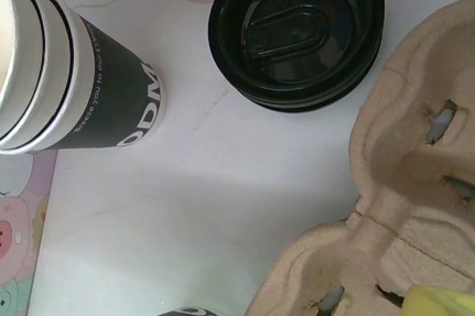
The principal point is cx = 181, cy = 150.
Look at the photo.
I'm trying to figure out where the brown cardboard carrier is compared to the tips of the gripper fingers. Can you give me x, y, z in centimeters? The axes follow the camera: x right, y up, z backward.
10.5, 0.7, -8.0
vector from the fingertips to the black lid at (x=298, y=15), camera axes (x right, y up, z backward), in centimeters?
6.3, 10.9, -14.6
